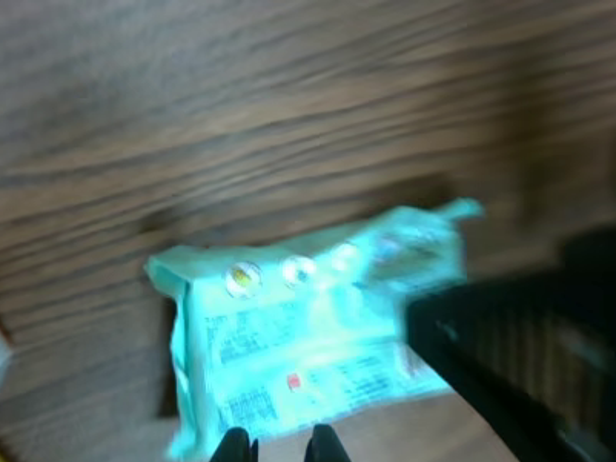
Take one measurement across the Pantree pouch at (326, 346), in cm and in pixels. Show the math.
Real span ≈ 6.9 cm
Opposite edges: (307, 234), (339, 415)
Span in the image = √((339 - 307)² + (415 - 234)²) = 184 px
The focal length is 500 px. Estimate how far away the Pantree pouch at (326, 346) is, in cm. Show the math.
Distance = focal length · real span / span in the image = 500 · 6.9 / 184 = 18.8 cm
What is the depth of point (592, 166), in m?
0.22
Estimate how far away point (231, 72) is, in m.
0.17
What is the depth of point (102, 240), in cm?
17.0
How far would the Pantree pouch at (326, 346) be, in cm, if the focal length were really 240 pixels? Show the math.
Distance = focal length · real span / span in the image = 240 · 6.9 / 184 = 9.0 cm
